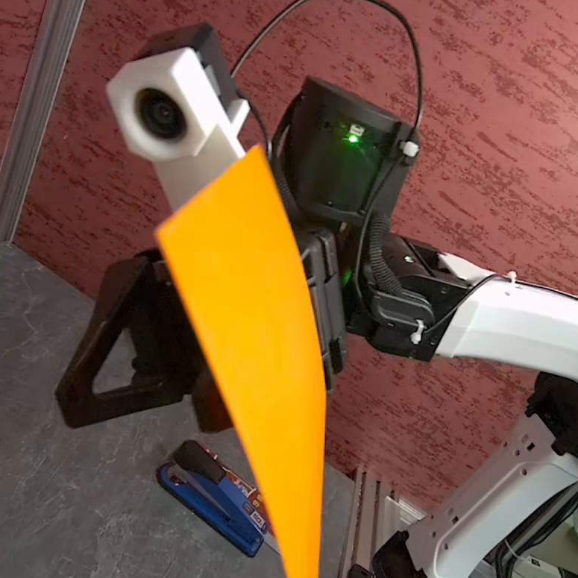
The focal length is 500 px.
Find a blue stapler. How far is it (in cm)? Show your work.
Pixel: (196, 479)
Endpoints: (172, 458), (262, 533)
Apparent span = √((262 - 172)² + (533 - 458)²) = 117 px
Physical span ≈ 14.1 cm
Distance from the camera = focal length × physical span / apparent span = 500 × 14.1 / 117 = 60.3 cm
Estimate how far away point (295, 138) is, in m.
0.28
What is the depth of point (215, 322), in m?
0.06
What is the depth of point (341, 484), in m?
0.84
